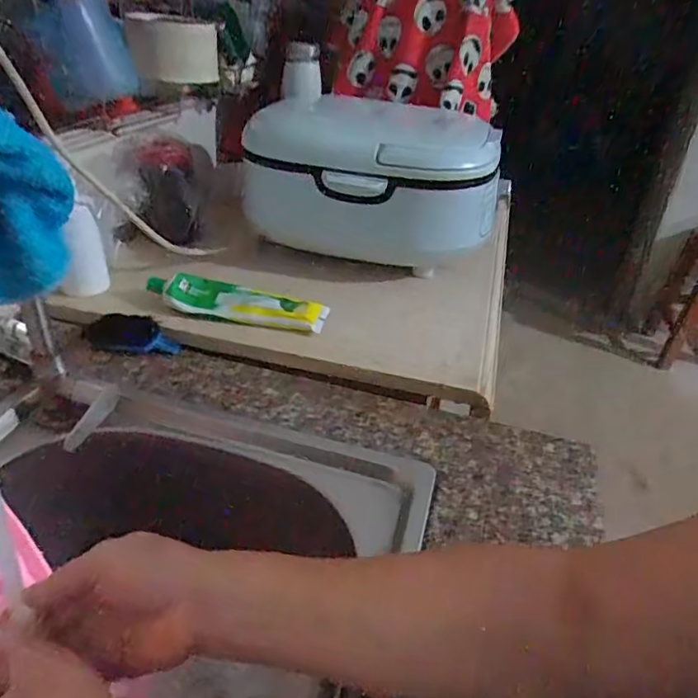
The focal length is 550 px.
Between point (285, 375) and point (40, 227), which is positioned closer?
point (40, 227)

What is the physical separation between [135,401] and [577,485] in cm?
39.2

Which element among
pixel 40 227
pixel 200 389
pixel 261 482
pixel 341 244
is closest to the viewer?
pixel 40 227

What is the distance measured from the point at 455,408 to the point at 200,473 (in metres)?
0.24

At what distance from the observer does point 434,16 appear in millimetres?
804

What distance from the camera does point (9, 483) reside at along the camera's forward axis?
45.7 cm

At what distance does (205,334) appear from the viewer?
0.58 meters

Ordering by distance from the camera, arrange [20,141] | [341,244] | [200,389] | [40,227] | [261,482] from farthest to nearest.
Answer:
1. [341,244]
2. [200,389]
3. [261,482]
4. [40,227]
5. [20,141]

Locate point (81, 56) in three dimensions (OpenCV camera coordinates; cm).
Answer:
(-27.5, -30.0, 56.8)

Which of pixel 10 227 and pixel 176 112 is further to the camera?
pixel 176 112

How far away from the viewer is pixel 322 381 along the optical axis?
0.55 m

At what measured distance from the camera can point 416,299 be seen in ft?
2.18

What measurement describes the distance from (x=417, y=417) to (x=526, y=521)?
0.14 m

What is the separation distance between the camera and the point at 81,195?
59.5 cm

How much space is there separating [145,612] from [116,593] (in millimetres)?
20

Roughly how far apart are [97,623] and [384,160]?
0.50 m

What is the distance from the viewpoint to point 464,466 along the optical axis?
1.544 ft

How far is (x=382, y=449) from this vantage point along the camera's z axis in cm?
47.9

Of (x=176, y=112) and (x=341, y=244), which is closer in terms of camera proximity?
(x=341, y=244)

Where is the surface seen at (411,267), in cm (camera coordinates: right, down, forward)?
(7.8, -10.2, 69.5)

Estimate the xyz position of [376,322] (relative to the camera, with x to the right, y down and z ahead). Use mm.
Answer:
(30, -29, 606)

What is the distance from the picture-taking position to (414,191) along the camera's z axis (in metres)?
0.61

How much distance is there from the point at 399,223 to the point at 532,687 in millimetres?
486
